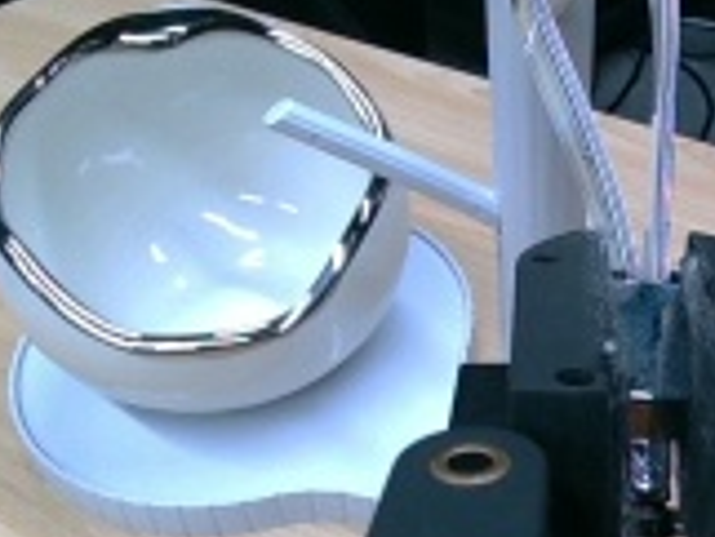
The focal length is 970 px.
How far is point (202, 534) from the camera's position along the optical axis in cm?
32.3

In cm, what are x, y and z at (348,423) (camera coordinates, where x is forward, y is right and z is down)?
(33.5, -0.2, 5.3)

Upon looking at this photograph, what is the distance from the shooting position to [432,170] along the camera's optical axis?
0.665ft

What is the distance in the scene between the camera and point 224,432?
340 millimetres

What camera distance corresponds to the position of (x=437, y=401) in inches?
13.25

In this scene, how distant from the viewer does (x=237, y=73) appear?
34.2 cm

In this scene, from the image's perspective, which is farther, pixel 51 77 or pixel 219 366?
pixel 51 77

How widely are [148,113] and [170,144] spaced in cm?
1.5

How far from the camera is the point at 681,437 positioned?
9.0 cm

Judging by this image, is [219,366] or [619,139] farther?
[619,139]

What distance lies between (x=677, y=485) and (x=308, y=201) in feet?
0.944

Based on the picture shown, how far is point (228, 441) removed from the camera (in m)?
0.337

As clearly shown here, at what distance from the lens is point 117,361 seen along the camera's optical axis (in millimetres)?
301

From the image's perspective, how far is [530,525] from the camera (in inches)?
2.56

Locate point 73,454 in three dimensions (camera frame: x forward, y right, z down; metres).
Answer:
(0.344, -0.091, 0.062)

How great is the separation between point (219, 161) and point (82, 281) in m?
0.065

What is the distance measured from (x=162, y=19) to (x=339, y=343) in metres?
0.117

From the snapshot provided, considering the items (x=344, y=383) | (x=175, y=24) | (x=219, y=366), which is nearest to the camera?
(x=219, y=366)

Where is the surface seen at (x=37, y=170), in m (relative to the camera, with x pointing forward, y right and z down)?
(0.342, -0.100, -0.032)

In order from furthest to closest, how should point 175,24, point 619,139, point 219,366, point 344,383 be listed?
point 619,139 > point 344,383 > point 175,24 > point 219,366

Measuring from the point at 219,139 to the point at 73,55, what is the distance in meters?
0.056

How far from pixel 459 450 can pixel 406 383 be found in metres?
0.274
